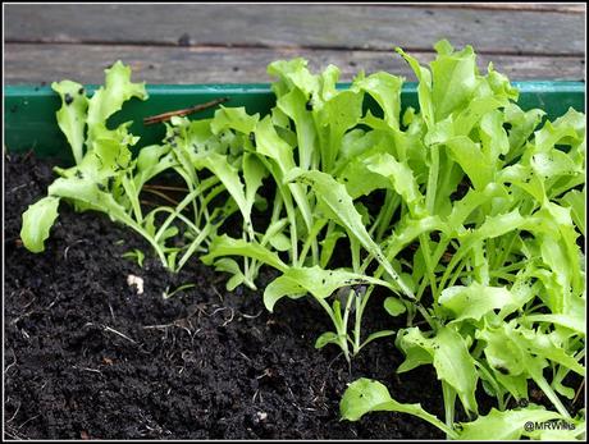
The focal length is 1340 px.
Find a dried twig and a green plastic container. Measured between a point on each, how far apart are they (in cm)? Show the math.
Dried twig: at (183, 111), depth ≈ 60.9 cm
Green plastic container: at (168, 97), depth ≈ 61.0 cm
Difference in the image plane ≈ 1.0 cm
Depth difference = 61.0 − 60.9 = 0.1 cm
Distance = √(difference in the image plane² + depth difference²) = √(1.0² + 0.1²) = 1.0 cm
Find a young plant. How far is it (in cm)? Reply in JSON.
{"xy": [113, 172], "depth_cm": 57.6}
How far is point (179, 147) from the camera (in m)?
0.596
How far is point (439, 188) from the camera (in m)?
0.559
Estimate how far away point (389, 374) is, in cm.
53.5
